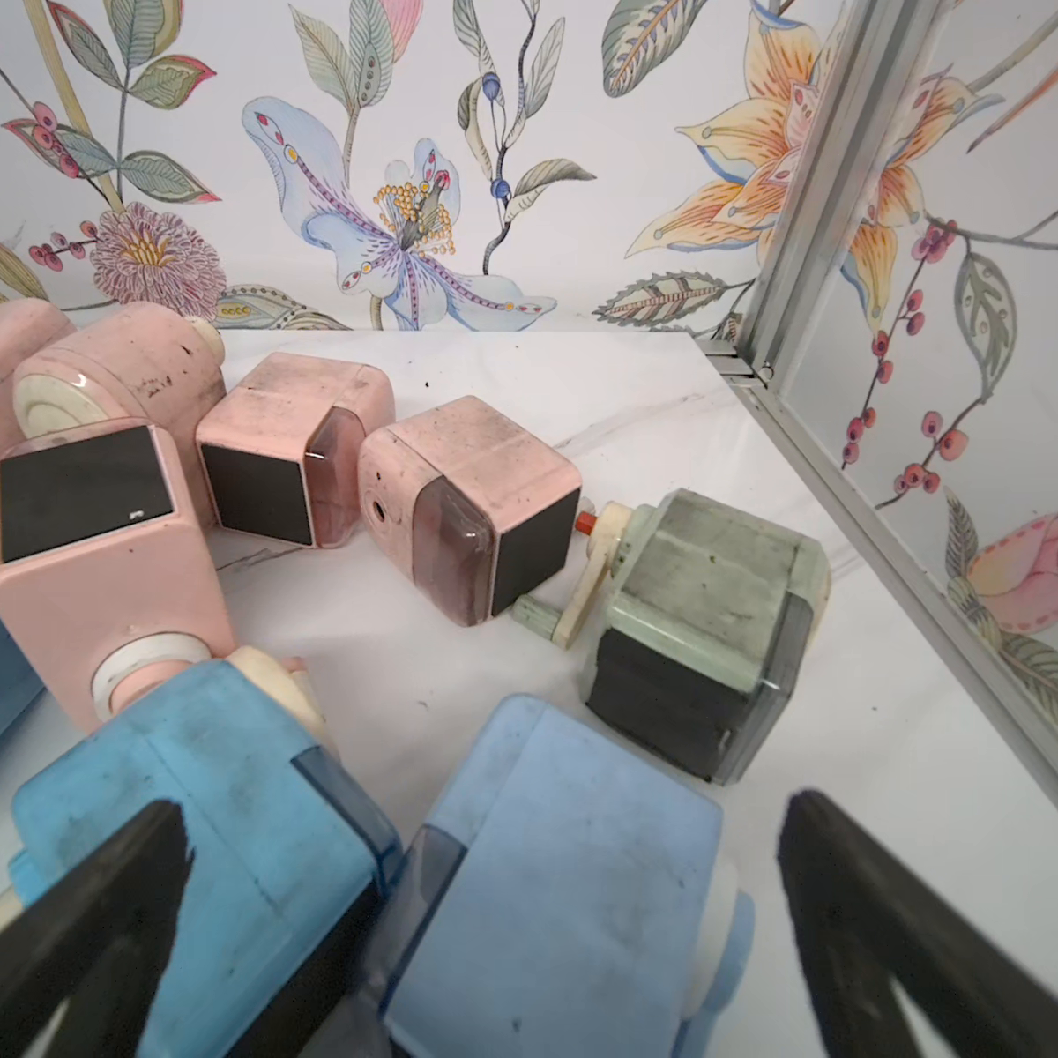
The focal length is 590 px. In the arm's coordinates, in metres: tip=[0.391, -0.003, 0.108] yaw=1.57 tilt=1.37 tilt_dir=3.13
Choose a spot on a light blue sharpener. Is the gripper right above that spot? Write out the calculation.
Light blue sharpener: at (554, 880)
Where the gripper would land: (467, 941)
Error right in the image ~ 0.018 m
Error up in the image ~ 0.011 m
Image right, in the arm's axes = (cos(yaw), sin(yaw)) = (cos(1.57), sin(1.57)) = (0.001, 1.000)
Image up, in the arm's axes = (-sin(yaw), cos(yaw)) = (-1.000, 0.001)
Move = error right * image right + error up * image up = 0.018 * (0.001, 1.000) + 0.011 * (-1.000, 0.001) = (-0.011, 0.018) m
Target = tip + move = (0.391, -0.003) + (-0.011, 0.018) = (0.380, 0.015) m
Distance to move = sqrt((-0.011)**2 + 0.018**2) = 0.021 m
Lined up (within 0.02 m)? 0.021 >= 0.02, so no
